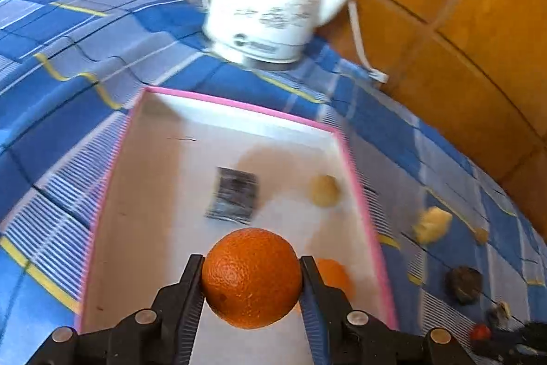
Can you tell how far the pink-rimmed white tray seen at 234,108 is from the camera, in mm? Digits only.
242
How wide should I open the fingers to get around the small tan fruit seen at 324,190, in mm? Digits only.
27
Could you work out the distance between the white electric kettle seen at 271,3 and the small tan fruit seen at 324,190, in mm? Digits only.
230
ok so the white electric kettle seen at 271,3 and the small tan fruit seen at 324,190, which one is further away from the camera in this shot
white electric kettle
